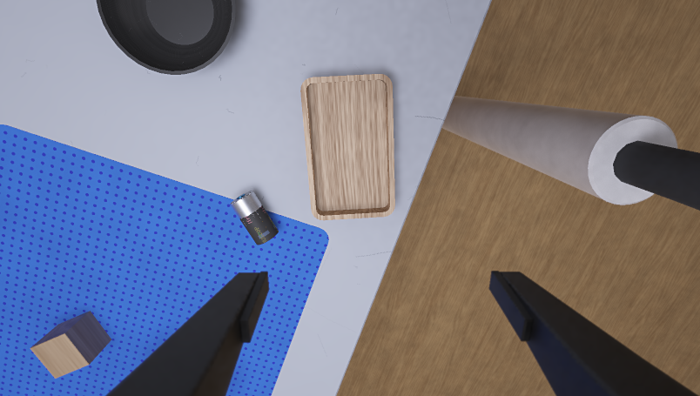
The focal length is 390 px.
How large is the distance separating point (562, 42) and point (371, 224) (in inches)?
40.06

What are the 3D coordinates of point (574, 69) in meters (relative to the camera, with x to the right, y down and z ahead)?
(0.654, -0.376, 1.117)

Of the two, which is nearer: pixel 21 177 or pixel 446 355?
pixel 21 177

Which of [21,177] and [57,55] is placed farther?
[21,177]

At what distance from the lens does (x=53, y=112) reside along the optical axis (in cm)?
37.3

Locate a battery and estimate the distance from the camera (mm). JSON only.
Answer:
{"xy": [254, 218], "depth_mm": 380}

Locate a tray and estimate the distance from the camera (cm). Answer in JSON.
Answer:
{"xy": [349, 145], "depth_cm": 38.4}

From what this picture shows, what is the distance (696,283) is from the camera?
132.7cm

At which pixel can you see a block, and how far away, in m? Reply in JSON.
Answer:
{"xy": [71, 345], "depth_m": 0.397}

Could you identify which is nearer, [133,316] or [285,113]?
[285,113]

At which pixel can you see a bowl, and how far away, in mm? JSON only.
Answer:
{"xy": [169, 28], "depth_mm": 350}

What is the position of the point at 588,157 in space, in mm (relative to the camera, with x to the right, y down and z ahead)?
(237, -40, 378)

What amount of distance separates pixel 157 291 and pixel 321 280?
0.181 meters

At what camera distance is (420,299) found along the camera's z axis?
1.324 meters

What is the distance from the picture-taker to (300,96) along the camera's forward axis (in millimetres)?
373

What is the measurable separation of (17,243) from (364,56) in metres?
0.406

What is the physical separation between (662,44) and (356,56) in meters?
1.201

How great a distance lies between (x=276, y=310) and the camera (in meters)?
0.438

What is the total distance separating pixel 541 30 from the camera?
1085 millimetres

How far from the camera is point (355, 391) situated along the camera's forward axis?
1.428 meters

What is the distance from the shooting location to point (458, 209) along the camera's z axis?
4.044ft
